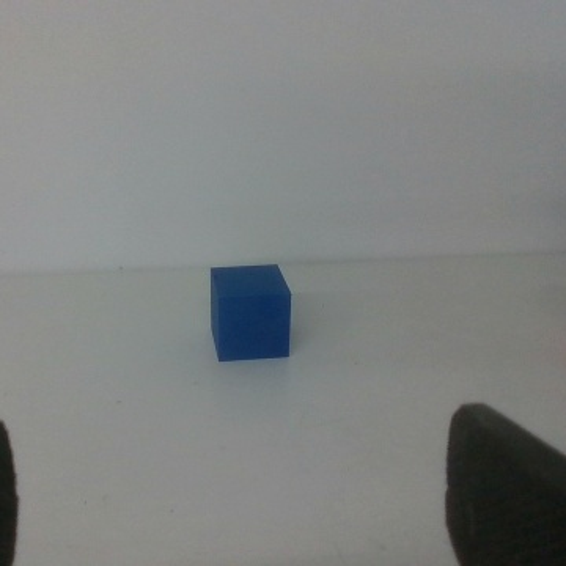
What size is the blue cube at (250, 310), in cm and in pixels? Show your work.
Actual span ~ 7.0 cm
Edge pixels: (250, 266), (250, 359)
Span in the image = 359 - 266 = 93 px
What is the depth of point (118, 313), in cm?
58.3
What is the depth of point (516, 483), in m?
0.094
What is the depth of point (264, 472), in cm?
39.7
